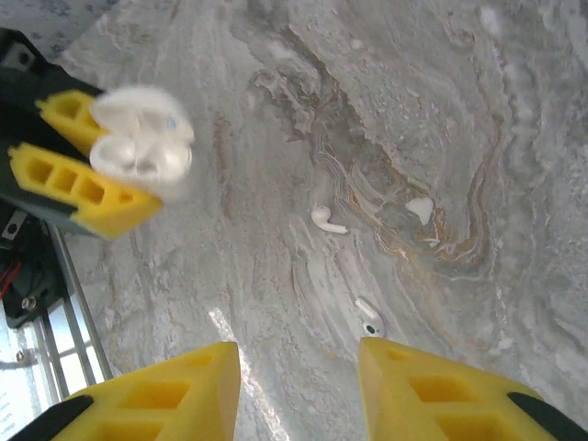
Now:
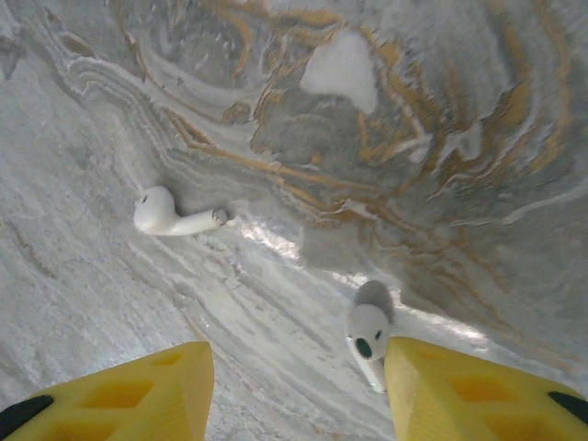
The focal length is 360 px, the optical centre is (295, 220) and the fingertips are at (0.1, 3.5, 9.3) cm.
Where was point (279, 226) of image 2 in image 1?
[367, 246]
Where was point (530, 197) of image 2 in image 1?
[462, 274]
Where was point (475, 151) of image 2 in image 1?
[451, 251]
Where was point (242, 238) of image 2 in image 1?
[348, 243]
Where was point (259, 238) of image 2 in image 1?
[356, 246]
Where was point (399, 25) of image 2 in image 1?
[445, 205]
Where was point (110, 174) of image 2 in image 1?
[305, 193]
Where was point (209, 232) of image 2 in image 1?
[335, 235]
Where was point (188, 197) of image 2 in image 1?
[336, 218]
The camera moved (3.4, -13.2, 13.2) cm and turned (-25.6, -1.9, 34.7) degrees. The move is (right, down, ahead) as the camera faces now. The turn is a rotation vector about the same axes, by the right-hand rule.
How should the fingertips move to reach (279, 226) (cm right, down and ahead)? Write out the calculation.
Match in image 1: (367, 246)
Lens distortion: small
With the camera's turn undone = (367, 246) rotated by (25.6, 1.9, -34.7) degrees = (337, 32)
Parallax in y = 32 − 226 = -194 px
Pixels from centre = 32 − 220 = -188 px
Depth = (focal length × move down − pixels from centre × move ahead) ÷ parallax = (360 × (-13.2) − (-188) × 13.2) ÷ (-194) = (-4752 − (-2481.6)) ÷ (-194) = -2270.4 ÷ (-194) = 11.7 cm
Right of the camera = (x − centre x) × depth ÷ focal length = (279 − 295) × 11.7 ÷ 360 = -0.5 cm
Down from the camera = (y − centre y) × depth ÷ focal length = (226 − 220) × 11.7 ÷ 360 = 0.2 cm
From the fingertips = (right, down, depth) − fingertips = (-0.5, 0.2, 11.7) − (0.1, 3.5, 9.3) = (-0.6, -3.3, 2.4) cm
If I closed now, would that point be between the fingertips? no
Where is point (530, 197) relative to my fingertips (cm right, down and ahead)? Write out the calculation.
Match in image 1: (462, 274)
Lens distortion: small
With the camera's turn undone = (462, 274) rotated by (25.6, 1.9, -34.7) degrees = (444, -6)
Parallax in y = -6 − 197 = -203 px
Pixels from centre = -6 − 220 = -226 px
Depth = (focal length × move down − pixels from centre × move ahead) ÷ parallax = (360 × (-13.2) − (-226) × 13.2) ÷ (-203) = (-4752 − (-2983.2)) ÷ (-203) = -1768.8 ÷ (-203) = 8.7 cm
Right of the camera = (x − centre x) × depth ÷ focal length = (530 − 295) × 8.7 ÷ 360 = 5.7 cm
Down from the camera = (y − centre y) × depth ÷ focal length = (197 − 220) × 8.7 ÷ 360 = -0.6 cm
From the fingertips = (right, down, depth) − fingertips = (5.7, -0.6, 8.7) − (0.1, 3.5, 9.3) = (5.6, -4.1, -0.6) cm
If I closed now, would that point be between the fingertips? no
